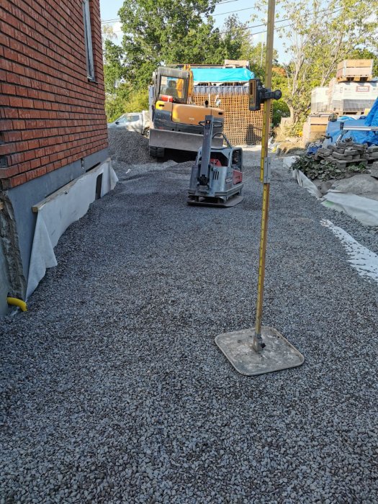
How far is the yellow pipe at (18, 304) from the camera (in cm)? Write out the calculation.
Opposite edges: (6, 298), (27, 308)
Real size ≈ 20.8 cm
Size in the image = √((27 - 6)² + (308 - 298)²) = 23 px
Focal length ≈ 360 px
Distance from the camera = focal length × real size / size in the image = 360 × 20.8 / 23 = 325.6 cm
